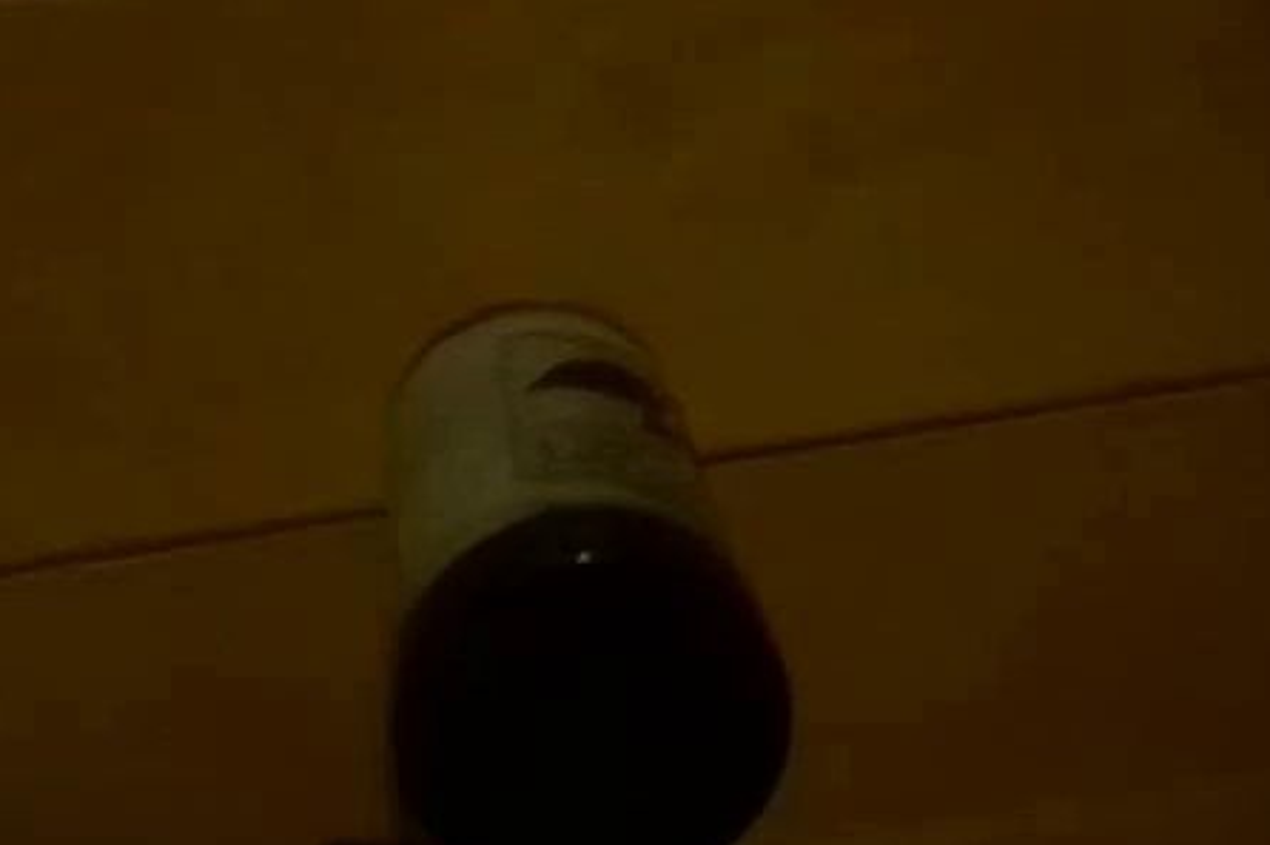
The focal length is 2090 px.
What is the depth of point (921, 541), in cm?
32.6
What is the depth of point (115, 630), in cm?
32.4
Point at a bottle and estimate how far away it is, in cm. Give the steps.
Location: (576, 607)
Opposite edges: (400, 606), (758, 606)
Apparent size = 758 - 400 = 358 px
Real size: about 4.1 cm
Depth = focal length * real size / apparent size = 2090 * 4.1 / 358 = 23.9 cm
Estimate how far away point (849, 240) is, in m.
0.303
